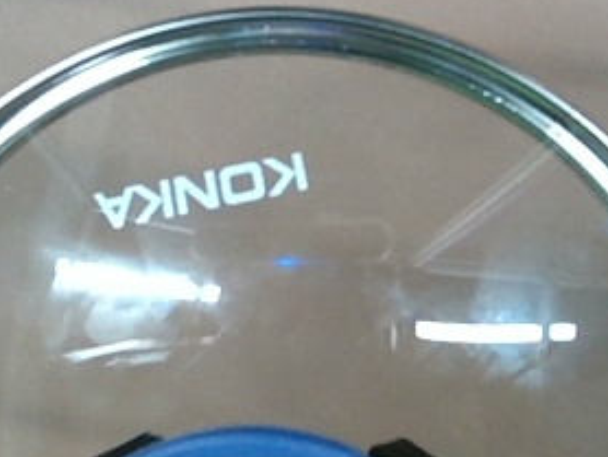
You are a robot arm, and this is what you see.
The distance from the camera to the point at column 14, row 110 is 16.7 centimeters.
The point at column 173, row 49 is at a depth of 16.4 centimeters.
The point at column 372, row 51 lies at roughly 16.4 centimeters from the camera.
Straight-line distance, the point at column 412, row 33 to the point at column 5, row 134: 8.3 centimeters.
